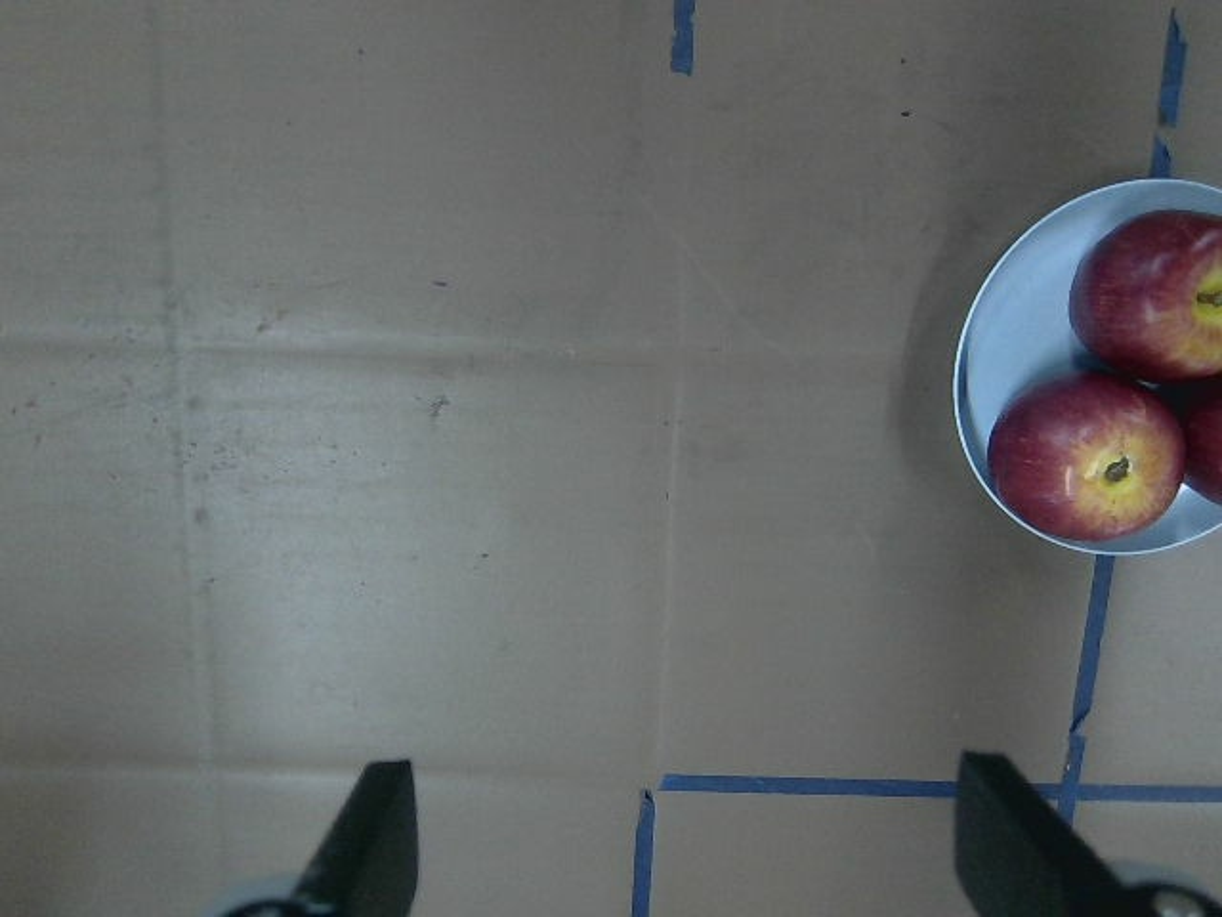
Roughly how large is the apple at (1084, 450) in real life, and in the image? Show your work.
Real size ≈ 7.5 cm
Endpoints: (1061, 379), (1114, 537)
Size in pixels = √((1114 − 1061)² + (537 − 379)²) = 167 px
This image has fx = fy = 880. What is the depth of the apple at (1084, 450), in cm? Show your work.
Depth = focal length × real size ÷ size in pixels = 880 × 7.5 ÷ 167 = 39.5 cm
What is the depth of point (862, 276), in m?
0.441
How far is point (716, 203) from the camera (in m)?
0.434
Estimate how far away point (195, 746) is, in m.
0.488
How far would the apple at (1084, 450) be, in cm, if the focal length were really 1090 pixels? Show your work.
Depth = focal length × real size ÷ size in pixels = 1090 × 7.5 ÷ 167 = 49.0 cm
